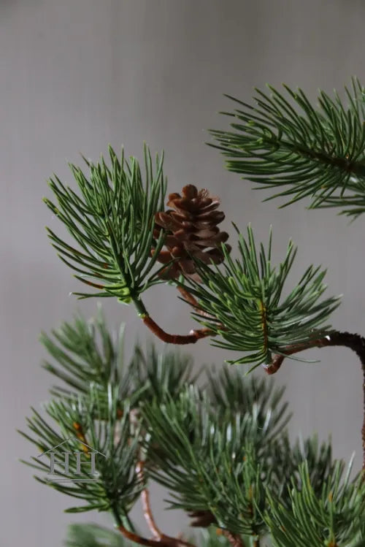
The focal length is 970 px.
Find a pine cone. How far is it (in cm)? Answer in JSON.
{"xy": [190, 231], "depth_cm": 46.9}
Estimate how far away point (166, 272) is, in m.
0.452
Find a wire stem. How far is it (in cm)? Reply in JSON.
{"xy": [166, 335], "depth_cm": 45.0}
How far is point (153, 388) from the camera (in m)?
0.667
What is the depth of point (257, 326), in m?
0.441
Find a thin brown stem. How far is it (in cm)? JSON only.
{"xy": [147, 506], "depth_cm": 61.5}
